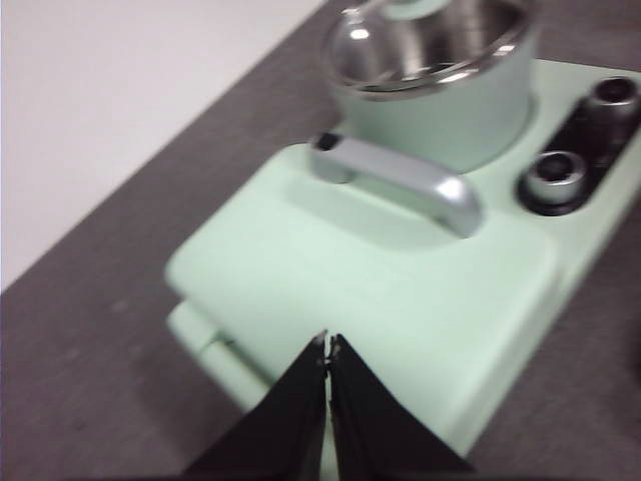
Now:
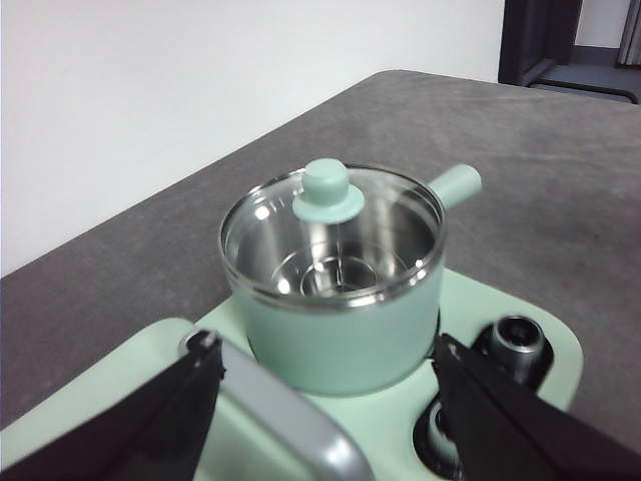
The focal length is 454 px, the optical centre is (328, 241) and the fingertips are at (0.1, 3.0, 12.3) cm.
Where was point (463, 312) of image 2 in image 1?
[559, 93]
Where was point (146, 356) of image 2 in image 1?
[283, 171]
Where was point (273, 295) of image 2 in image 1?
[381, 88]
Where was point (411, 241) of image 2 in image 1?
[497, 27]
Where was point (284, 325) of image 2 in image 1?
[393, 115]
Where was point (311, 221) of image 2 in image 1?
[401, 24]
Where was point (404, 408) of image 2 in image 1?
[506, 174]
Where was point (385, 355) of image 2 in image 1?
[483, 129]
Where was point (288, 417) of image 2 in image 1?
[407, 171]
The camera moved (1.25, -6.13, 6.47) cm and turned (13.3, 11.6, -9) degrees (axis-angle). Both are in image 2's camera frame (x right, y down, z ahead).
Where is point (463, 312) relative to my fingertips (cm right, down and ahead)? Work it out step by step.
Same point in image 1: (559, 93)
Lens distortion: small
With the camera's turn undone = (559, 93) rotated by (-13.3, -11.6, 9) degrees = (457, 236)
Parallax in y = 236 - 312 = -76 px
Pixels from centre = 236 - 241 = -5 px
Depth = (focal length · move down - pixels from centre · move ahead) / parallax = (454 · (-6.13) - (-5) · 6.47) / (-76) = (-2783.02 - (-32.35)) / (-76) = -2750.67 / (-76) = 36.2 cm
Right of the camera = (x - centre x) · depth / focal length = (463 - 328) · 36.2 / 454 = 10.8 cm
Down from the camera = (y - centre y) · depth / focal length = (312 - 241) · 36.2 / 454 = 5.7 cm
Offset = (right, down, depth) - fingertips = (10.8, 5.7, 36.2) - (0.1, 3.0, 12.3) = (10.7, 2.7, 23.9) cm
Between the fingers? no
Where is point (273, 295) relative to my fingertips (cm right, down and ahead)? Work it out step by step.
Same point in image 1: (381, 88)
Lens distortion: small
With the camera's turn undone = (381, 88) rotated by (-13.3, -11.6, 9) degrees = (302, 202)
Parallax in y = 202 - 295 = -93 px
Pixels from centre = 202 - 241 = -39 px
Depth = (focal length · move down - pixels from centre · move ahead) / parallax = (454 · (-6.13) - (-39) · 6.47) / (-93) = (-2783.02 - (-252.33)) / (-93) = -2530.69 / (-93) = 27.2 cm
Right of the camera = (x - centre x) · depth / focal length = (273 - 328) · 27.2 / 454 = -3.3 cm
Down from the camera = (y - centre y) · depth / focal length = (295 - 241) · 27.2 / 454 = 3.2 cm
Offset = (right, down, depth) - fingertips = (-3.3, 3.2, 27.2) - (0.1, 3.0, 12.3) = (-3.4, 0.2, 14.9) cm
Between the fingers? no
